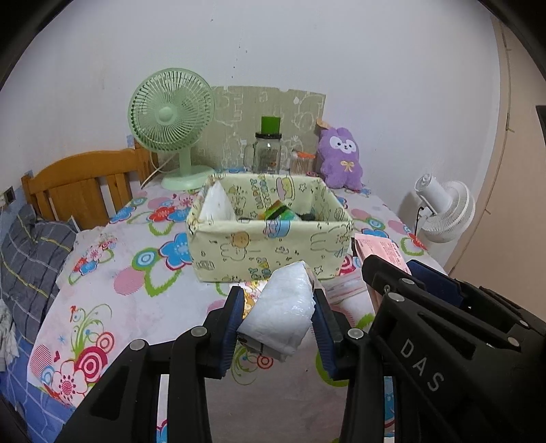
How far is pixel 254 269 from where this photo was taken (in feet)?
0.845

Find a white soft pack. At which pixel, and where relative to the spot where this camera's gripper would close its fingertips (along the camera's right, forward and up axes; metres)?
[281, 312], offset (0.003, -0.035, -0.001)

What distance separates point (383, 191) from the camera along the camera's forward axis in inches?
30.74

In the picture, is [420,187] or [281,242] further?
[420,187]

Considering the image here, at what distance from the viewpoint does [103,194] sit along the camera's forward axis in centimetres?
63.2

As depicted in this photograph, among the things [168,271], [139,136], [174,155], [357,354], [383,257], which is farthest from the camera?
[174,155]

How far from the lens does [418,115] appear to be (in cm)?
58.6

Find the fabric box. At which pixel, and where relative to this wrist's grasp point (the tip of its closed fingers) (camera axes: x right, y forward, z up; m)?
(269,232), offset (-0.006, 0.094, 0.041)

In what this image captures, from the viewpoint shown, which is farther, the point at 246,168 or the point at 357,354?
the point at 246,168

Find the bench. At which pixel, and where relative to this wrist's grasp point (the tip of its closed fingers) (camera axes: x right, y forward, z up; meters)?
(102, 272), offset (-0.282, 0.122, -0.021)

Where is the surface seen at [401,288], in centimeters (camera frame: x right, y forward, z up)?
(5.6, 7.9, -2.2)

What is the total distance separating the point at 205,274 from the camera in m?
0.257

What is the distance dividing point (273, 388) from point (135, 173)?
778 millimetres

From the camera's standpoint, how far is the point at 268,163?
532 millimetres

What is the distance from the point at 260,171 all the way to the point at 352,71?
0.483 metres

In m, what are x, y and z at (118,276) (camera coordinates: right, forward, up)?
(-0.240, 0.253, -0.060)

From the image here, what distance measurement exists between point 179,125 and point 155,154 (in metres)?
0.283

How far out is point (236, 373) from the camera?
17.5 cm

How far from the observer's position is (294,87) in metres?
0.533

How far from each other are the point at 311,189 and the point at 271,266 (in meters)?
0.172
